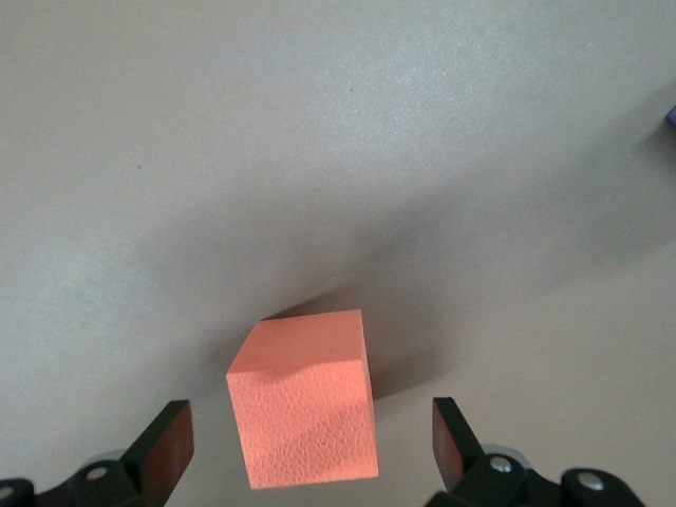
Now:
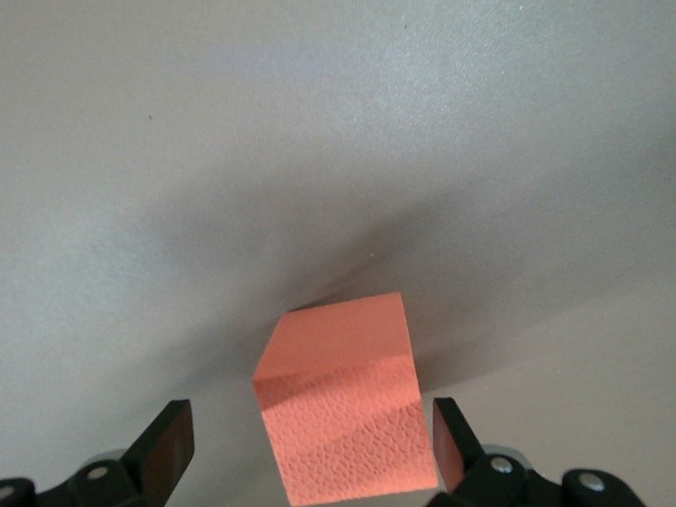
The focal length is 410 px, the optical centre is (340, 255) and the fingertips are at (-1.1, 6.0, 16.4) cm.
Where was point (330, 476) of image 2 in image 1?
[286, 463]
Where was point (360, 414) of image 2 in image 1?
[316, 409]
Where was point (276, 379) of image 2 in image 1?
[246, 375]
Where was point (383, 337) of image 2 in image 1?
[341, 345]
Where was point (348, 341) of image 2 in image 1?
[310, 348]
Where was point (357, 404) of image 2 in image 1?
[314, 400]
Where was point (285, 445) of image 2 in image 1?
[251, 432]
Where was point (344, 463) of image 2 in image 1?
[300, 451]
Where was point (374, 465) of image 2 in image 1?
[325, 454]
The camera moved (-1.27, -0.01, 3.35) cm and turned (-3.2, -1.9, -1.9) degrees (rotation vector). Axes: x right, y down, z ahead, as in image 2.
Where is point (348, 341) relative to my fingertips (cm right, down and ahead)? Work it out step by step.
Same point in image 1: (310, 348)
Lens distortion: small
Corrected for the turn = (310, 348) rotated by (3.2, 1.9, 1.9) degrees = (321, 323)
Parallax in x = 321 − 348 = -27 px
Pixels from centre = 321 − 340 = -19 px
Depth = (focal length × move right − pixels from centre × move ahead) / parallax = (410 × (-1.27) − (-19) × 3.35) / (-27) = (-520.7 − (-63.65)) / (-27) = -457.05 / (-27) = 16.9 cm
Right of the camera = (x − centre x) × depth / focal length = (348 − 340) × 16.9 / 410 = 0.3 cm
Down from the camera = (y − centre y) × depth / focal length = (341 − 255) × 16.9 / 410 = 3.5 cm
From the fingertips = (right, down, depth) − fingertips = (0.3, 3.5, 16.9) − (-1.1, 6.0, 16.4) = (1.4, -2.5, 0.5) cm
Between the fingers? no
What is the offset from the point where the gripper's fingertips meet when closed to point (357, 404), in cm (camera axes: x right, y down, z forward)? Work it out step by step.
Same point in image 1: (314, 400)
Lens distortion: small
Corrected for the turn = (314, 400) rotated by (3.2, 1.9, 1.9) degrees = (324, 374)
Parallax in x = 324 − 357 = -33 px
Pixels from centre = 324 − 340 = -16 px
Depth = (focal length × move right − pixels from centre × move ahead) / parallax = (410 × (-1.27) − (-16) × 3.35) / (-33) = (-520.7 − (-53.6)) / (-33) = -467.1 / (-33) = 14.2 cm
Right of the camera = (x − centre x) × depth / focal length = (357 − 340) × 14.2 / 410 = 0.6 cm
Down from the camera = (y − centre y) × depth / focal length = (404 − 255) × 14.2 / 410 = 5.2 cm
From the fingertips = (right, down, depth) − fingertips = (0.6, 5.2, 14.2) − (-1.1, 6.0, 16.4) = (1.7, -0.8, -2.2) cm
Between the fingers? maybe
